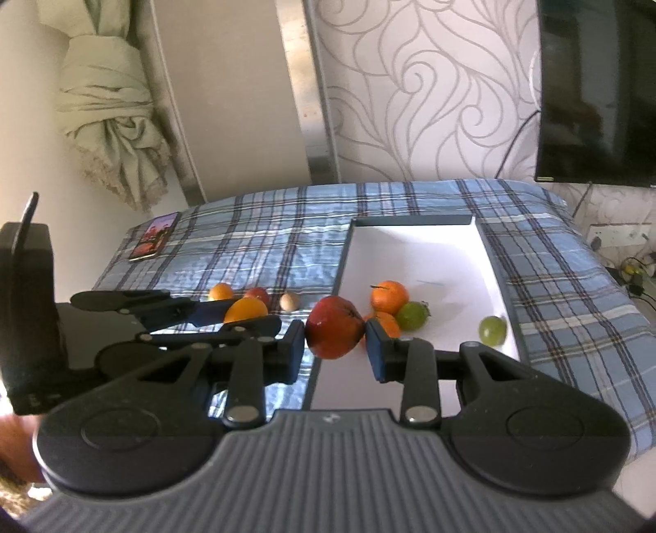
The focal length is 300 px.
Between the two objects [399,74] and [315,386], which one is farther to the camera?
[399,74]

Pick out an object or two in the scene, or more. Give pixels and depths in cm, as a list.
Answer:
- red apple [334, 332]: 13.3 cm
- green grape-like fruit [493, 330]: 24.4 cm
- knotted curtain [107, 107]: 45.1 cm

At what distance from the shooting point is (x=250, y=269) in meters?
0.42

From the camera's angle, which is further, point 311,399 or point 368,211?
point 368,211

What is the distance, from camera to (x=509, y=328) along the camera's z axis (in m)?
0.24

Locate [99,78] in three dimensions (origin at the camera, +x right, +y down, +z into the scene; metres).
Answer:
(-0.477, -0.355, 0.406)

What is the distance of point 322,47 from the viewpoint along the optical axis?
1.716 ft

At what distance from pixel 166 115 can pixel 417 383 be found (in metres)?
0.74

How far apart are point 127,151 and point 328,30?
1.640ft

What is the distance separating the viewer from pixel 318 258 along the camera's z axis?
0.42 meters

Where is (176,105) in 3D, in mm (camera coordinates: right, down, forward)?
(-357, -335, 570)

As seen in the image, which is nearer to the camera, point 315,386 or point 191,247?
point 315,386

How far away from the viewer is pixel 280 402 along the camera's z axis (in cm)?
24.4

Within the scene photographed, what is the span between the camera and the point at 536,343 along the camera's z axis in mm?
241

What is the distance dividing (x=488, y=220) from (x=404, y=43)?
0.39m

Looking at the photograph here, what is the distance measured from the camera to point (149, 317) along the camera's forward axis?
17.6 centimetres

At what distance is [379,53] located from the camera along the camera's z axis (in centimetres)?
52.0

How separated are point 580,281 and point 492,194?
233mm
